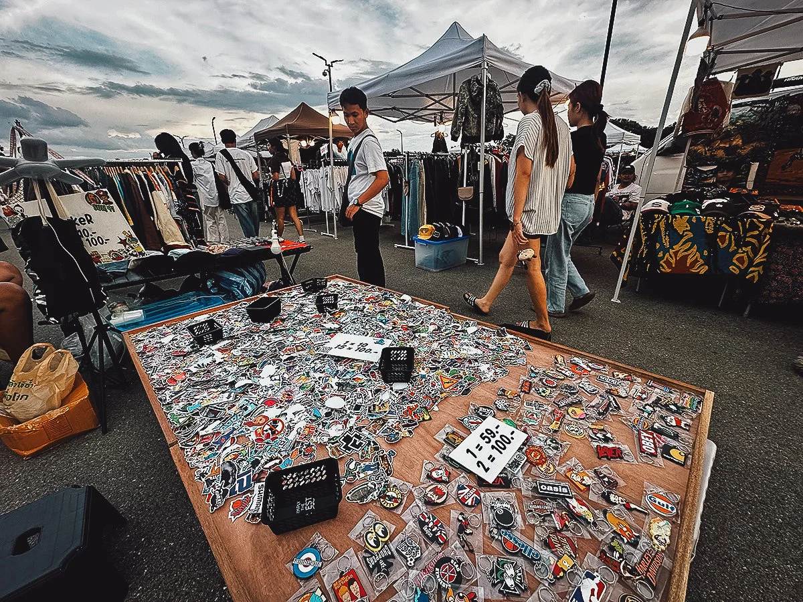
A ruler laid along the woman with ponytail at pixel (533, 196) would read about 1.48 m.
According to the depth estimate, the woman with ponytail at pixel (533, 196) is 2.27 m from the camera.
